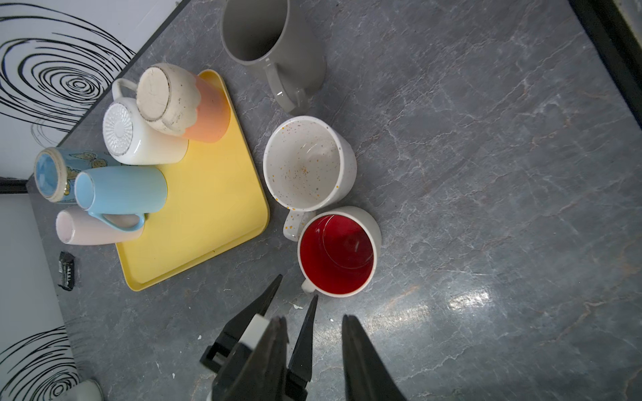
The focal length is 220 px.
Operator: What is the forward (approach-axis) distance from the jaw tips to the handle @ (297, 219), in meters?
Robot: 0.148
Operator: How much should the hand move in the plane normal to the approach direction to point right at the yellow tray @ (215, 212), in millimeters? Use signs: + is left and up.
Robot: +166, -106
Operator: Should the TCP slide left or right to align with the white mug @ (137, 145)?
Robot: left
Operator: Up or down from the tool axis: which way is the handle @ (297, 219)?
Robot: down
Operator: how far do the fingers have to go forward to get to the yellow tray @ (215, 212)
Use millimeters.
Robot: 277
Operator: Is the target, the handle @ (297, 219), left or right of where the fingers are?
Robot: left
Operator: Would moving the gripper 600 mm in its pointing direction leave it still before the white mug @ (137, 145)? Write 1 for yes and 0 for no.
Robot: 0
